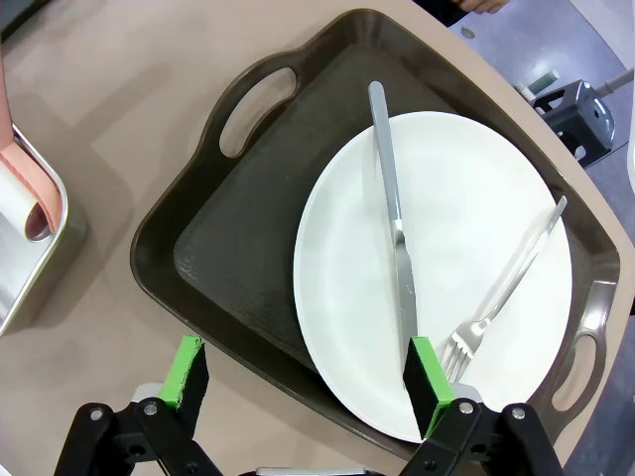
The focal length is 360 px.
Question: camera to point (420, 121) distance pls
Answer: It's about 10.1 inches away.

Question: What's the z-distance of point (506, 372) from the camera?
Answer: Looks like 10.0 inches.

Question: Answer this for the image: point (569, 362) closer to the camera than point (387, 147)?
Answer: no

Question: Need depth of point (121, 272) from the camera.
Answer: That's 8.7 inches.

